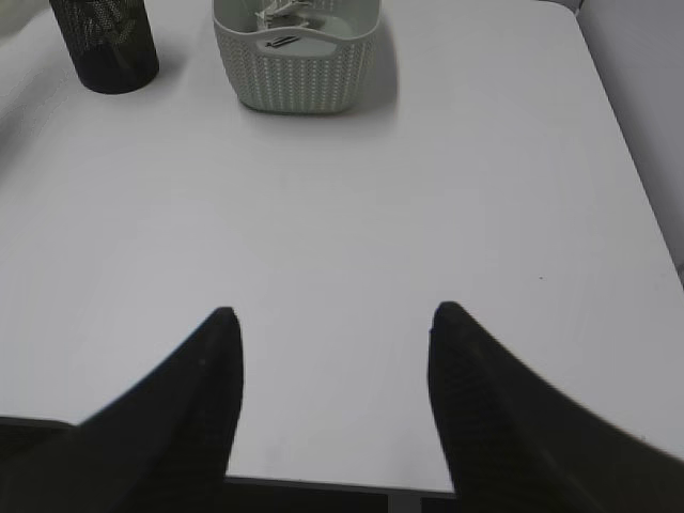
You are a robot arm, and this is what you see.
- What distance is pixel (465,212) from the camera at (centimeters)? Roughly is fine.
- It's about 44 cm away.
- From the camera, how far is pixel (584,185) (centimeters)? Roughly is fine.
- Maybe 47 cm.
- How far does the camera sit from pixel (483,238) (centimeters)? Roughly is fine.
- I'd say 42 cm.
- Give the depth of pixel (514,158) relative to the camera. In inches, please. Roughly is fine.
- Estimated at 19 in.
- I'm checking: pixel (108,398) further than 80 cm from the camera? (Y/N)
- N
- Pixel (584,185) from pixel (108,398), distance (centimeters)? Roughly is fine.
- Around 41 cm.
